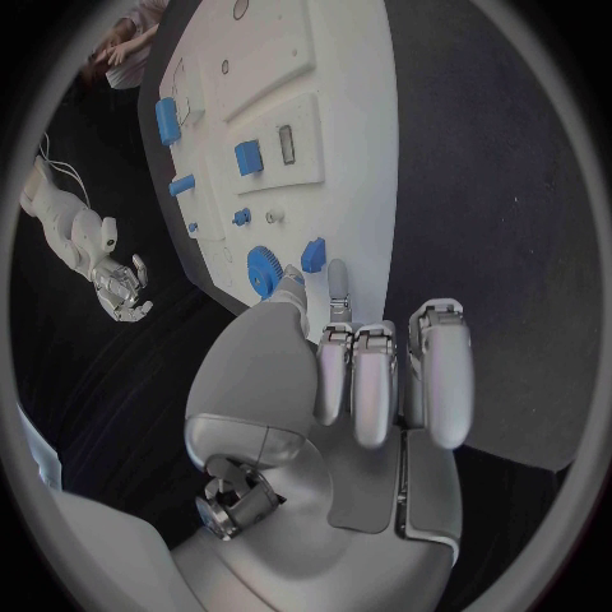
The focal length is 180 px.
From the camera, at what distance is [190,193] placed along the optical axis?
0.22 meters

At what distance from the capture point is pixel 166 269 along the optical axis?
837mm

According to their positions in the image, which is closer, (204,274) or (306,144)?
(306,144)

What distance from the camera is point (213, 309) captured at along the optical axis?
0.97 meters

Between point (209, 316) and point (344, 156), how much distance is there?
104.1 cm

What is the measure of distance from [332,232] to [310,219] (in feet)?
0.07

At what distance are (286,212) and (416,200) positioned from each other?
0.11m

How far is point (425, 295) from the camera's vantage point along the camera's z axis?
0.11 meters

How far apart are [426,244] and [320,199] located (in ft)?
0.27

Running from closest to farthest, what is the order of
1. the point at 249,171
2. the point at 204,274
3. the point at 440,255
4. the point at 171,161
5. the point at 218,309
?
the point at 440,255
the point at 249,171
the point at 171,161
the point at 204,274
the point at 218,309

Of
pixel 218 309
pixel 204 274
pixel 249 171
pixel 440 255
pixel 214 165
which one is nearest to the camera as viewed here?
pixel 440 255

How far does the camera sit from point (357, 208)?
4.45 inches

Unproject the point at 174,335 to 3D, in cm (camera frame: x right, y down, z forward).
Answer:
(-80.6, 13.9, 86.3)

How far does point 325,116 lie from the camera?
3.48 inches

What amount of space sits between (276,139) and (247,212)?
84 mm

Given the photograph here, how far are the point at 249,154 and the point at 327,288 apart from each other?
4.80 inches

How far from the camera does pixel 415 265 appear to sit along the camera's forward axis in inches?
4.27

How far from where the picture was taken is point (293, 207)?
0.475ft

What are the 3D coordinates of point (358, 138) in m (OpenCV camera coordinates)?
(0.031, -0.083, 0.086)

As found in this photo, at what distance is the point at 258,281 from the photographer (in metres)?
0.21

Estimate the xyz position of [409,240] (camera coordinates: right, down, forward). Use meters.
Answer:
(0.068, -0.036, 0.102)

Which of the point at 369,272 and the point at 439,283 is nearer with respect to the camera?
the point at 439,283
